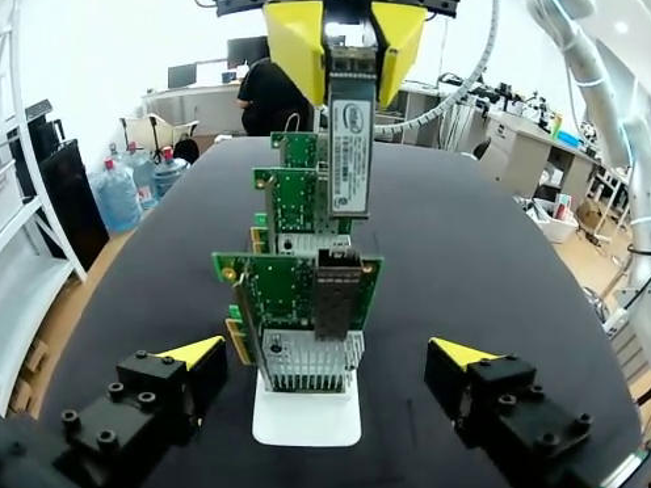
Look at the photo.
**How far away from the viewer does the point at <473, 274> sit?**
That's 31.2 centimeters.

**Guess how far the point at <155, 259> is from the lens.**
It's 30.0 centimeters away.

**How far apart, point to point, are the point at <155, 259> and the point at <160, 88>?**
roughly 276.7 centimeters

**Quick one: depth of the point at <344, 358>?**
14.0 centimeters.

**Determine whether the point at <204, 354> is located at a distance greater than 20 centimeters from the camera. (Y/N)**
N

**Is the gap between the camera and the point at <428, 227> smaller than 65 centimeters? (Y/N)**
Y

